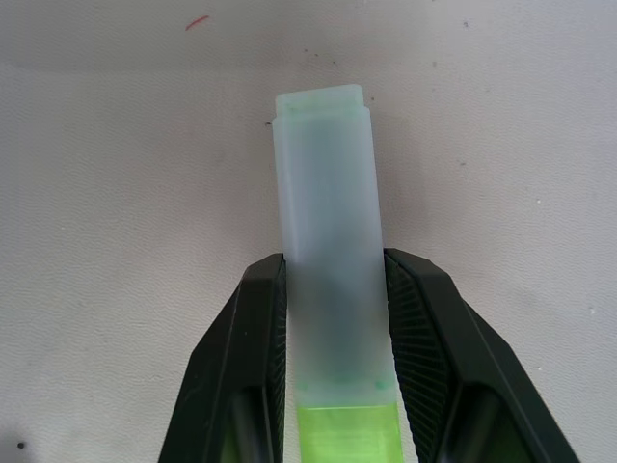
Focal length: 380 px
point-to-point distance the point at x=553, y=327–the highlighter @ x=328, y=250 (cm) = 7
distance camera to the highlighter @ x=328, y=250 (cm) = 9
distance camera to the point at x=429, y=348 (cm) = 7
